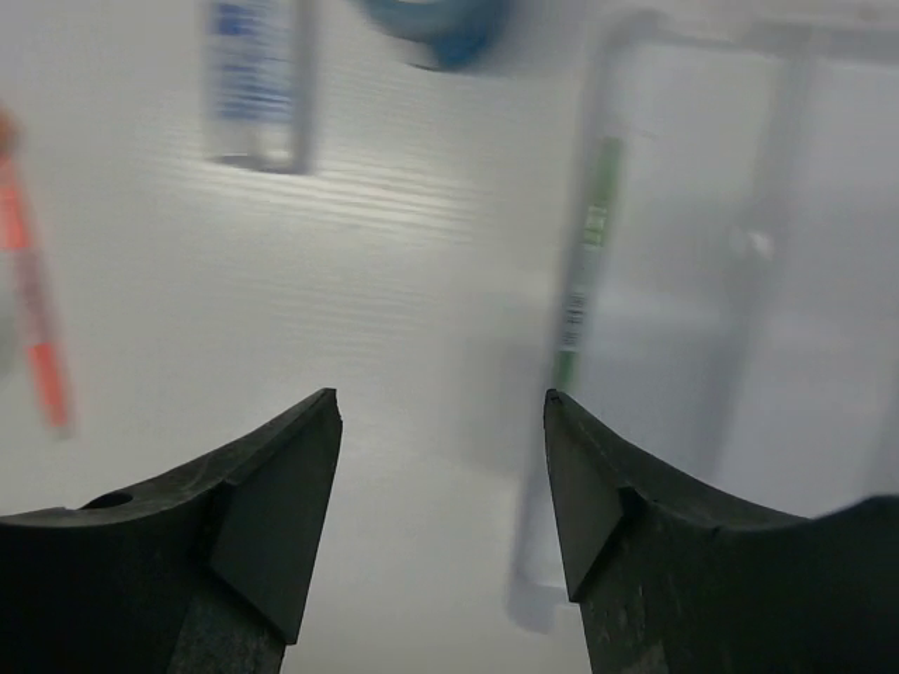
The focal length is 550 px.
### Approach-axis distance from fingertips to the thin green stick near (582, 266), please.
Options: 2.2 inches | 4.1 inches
4.1 inches

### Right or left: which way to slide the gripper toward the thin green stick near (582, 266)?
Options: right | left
right

